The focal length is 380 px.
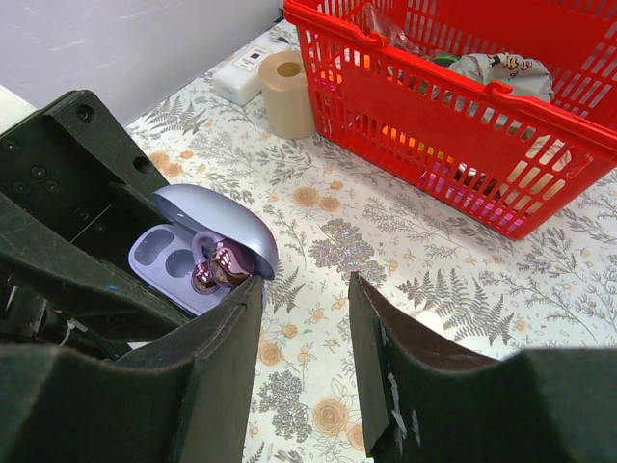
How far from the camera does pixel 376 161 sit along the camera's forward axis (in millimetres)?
630

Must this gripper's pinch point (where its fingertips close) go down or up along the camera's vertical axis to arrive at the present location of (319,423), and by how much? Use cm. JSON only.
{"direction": "down", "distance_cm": 20.5}

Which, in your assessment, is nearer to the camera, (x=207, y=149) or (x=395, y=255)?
(x=395, y=255)

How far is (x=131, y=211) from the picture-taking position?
199mm

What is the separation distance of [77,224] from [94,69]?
0.619m

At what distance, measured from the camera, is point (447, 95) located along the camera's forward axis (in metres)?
0.455

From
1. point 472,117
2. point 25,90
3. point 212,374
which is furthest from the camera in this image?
point 25,90

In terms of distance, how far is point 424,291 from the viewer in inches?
20.77

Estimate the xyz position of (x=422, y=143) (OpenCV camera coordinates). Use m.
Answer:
(0.157, -0.127, 0.521)

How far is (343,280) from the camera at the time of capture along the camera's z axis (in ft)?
1.777

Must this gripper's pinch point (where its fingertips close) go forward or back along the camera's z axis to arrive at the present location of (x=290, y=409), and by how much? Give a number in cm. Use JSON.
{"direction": "forward", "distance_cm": 30.8}

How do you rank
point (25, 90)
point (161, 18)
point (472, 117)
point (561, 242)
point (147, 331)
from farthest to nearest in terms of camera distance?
1. point (161, 18)
2. point (25, 90)
3. point (561, 242)
4. point (472, 117)
5. point (147, 331)

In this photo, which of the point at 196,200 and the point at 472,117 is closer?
the point at 196,200

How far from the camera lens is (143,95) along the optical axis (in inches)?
30.40

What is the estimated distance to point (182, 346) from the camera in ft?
0.263

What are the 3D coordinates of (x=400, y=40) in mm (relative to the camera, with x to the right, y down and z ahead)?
(171, -363, 701)

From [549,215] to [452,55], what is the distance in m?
0.371

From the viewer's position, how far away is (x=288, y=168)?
651 millimetres

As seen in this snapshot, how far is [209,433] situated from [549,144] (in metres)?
0.443

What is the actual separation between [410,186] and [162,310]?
0.530 meters

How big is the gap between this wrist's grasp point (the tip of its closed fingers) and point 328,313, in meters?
0.379

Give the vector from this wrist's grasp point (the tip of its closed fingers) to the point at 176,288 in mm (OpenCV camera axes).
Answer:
(-54, 3, 9)

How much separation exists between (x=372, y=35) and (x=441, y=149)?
0.173 metres

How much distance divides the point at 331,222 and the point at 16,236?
0.473 m

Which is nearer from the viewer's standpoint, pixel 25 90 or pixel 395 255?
pixel 395 255

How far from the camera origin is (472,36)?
64.3 centimetres

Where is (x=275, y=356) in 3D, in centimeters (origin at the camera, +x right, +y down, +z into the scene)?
(-4.4, 15.6, 49.1)
